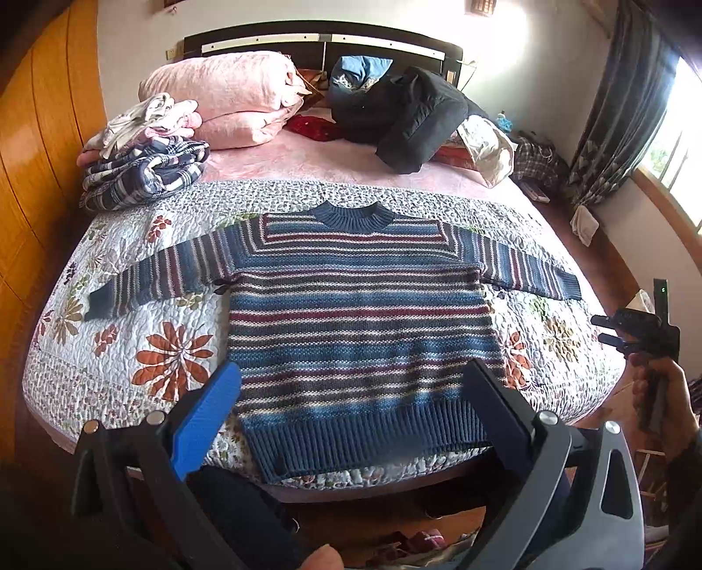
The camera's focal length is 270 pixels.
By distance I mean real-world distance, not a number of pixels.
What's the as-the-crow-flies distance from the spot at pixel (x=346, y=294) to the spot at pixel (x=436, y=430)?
11.3 inches
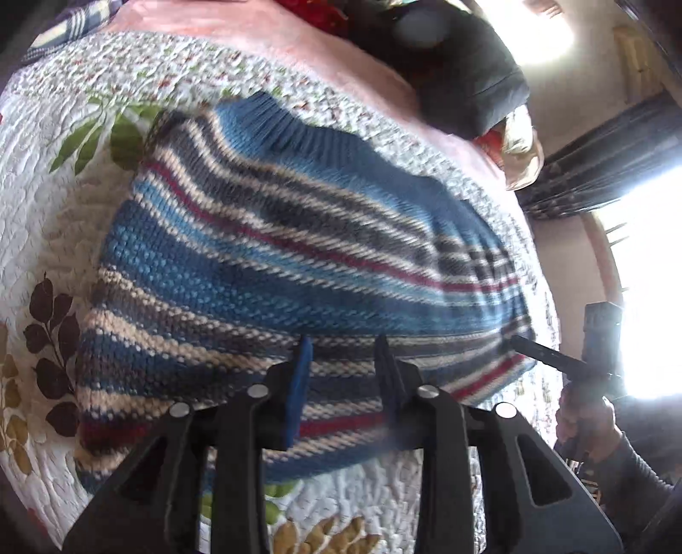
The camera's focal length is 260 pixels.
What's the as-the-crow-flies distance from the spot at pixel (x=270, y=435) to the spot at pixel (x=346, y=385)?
3.1 inches
